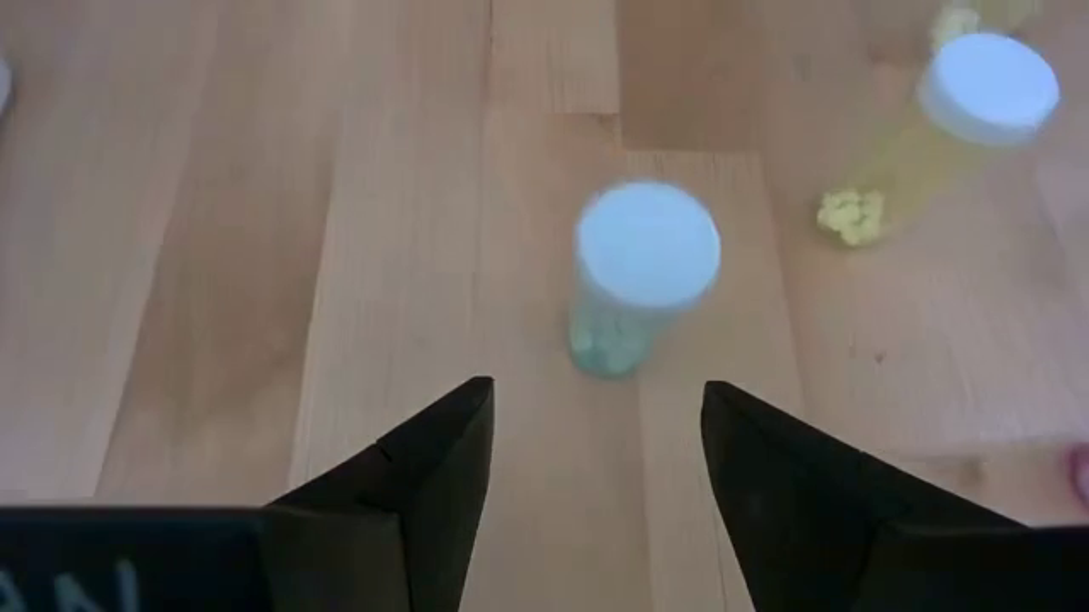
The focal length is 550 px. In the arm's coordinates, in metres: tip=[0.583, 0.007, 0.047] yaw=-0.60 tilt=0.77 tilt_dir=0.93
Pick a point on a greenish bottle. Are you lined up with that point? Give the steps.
Greenish bottle: at (642, 281)
Where the gripper would land if it went straight down: (581, 446)
Error right in the image: about 0.005 m
Error up in the image: about 0.017 m
Image right, in the arm's axes = (cos(yaw), sin(yaw)) = (cos(-0.60), sin(-0.60)) = (0.825, -0.565)
Image up, in the arm's axes = (-sin(yaw), cos(yaw)) = (0.565, 0.825)
Move = error right * image right + error up * image up = 0.005 * (0.825, -0.565) + 0.017 * (0.565, 0.825) = (0.014, 0.011) m
Target = tip + move = (0.583, 0.007) + (0.014, 0.011) = (0.597, 0.018) m
Distance to move = sqrt(0.014^2 + 0.011^2) = 0.018 m
Lined up (within 0.02 m)? 0.018 < 0.02, so yes
